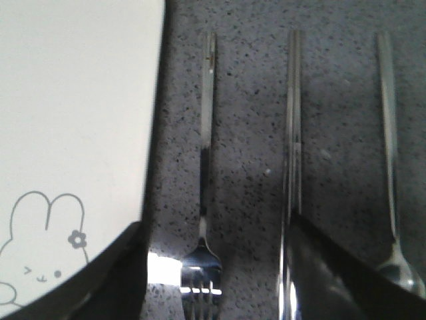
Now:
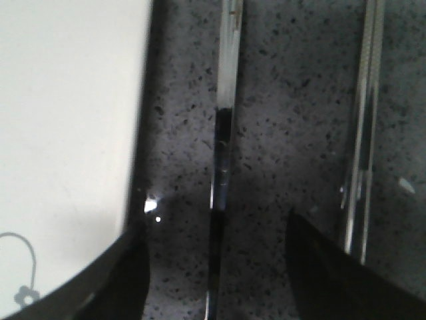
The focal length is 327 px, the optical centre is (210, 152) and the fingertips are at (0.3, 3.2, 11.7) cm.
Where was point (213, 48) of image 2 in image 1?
[199, 73]
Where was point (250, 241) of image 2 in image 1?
[227, 194]
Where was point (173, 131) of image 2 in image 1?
[175, 124]
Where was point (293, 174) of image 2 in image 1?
[252, 149]
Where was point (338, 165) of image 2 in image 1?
[280, 142]
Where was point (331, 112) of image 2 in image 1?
[273, 109]
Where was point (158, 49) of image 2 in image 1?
[164, 74]
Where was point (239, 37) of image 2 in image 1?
[213, 72]
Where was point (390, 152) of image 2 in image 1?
[312, 132]
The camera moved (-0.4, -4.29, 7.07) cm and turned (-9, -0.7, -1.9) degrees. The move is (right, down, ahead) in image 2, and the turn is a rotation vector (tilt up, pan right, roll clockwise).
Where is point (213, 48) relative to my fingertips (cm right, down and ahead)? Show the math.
Same point in image 1: (199, 73)
Lens distortion: small
Without the rotation = (199, 73) rotated by (9, 0.7, 1.9) degrees = (206, 16)
Disparity in y = 16 − 48 = -32 px
Pixels from centre = 16 − 152 = -136 px
Depth = (focal length × move down − pixels from centre × move ahead) / disparity = (327 × (-4.29) − (-136) × 7.07) / (-32) = (-1402.83 − (-961.52)) / (-32) = -441.31 / (-32) = 13.8 cm
Right of the camera = (x − centre x) × depth / focal length = (213 − 210) × 13.8 / 327 = 0.1 cm
Down from the camera = (y − centre y) × depth / focal length = (48 − 152) × 13.8 / 327 = -4.4 cm
Offset = (right, down, depth) − fingertips = (0.1, -4.4, 13.8) − (0.3, 3.2, 11.7) = (-0.2, -7.6, 2.1) cm
Between the fingers? no
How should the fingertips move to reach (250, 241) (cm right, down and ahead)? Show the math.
Same point in image 1: (227, 194)
Lens distortion: small
Without the rotation = (227, 194) rotated by (9, 0.7, 1.9) degrees = (230, 143)
Disparity in y = 143 − 241 = -98 px
Pixels from centre = 143 − 152 = -9 px
Depth = (focal length × move down − pixels from centre × move ahead) / disparity = (327 × (-4.29) − (-9) × 7.07) / (-98) = (-1402.83 − (-63.63)) / (-98) = -1339.2 / (-98) = 13.7 cm
Right of the camera = (x − centre x) × depth / focal length = (250 − 210) × 13.7 / 327 = 1.7 cm
Down from the camera = (y − centre y) × depth / focal length = (241 − 152) × 13.7 / 327 = 3.7 cm
Offset = (right, down, depth) − fingertips = (1.7, 3.7, 13.7) − (0.3, 3.2, 11.7) = (1.4, 0.5, 2.0) cm
Between the fingers? no
